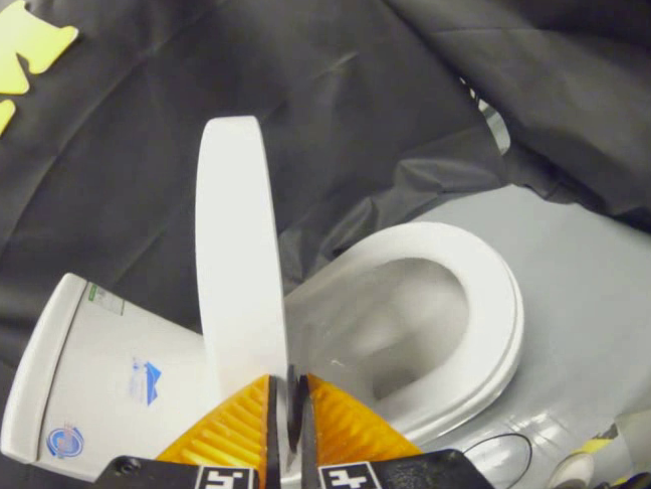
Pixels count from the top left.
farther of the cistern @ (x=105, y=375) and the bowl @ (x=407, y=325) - the bowl
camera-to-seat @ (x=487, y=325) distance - 32.0cm
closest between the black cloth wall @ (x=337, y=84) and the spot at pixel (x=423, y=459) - the spot at pixel (x=423, y=459)
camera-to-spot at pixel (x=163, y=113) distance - 74.1cm
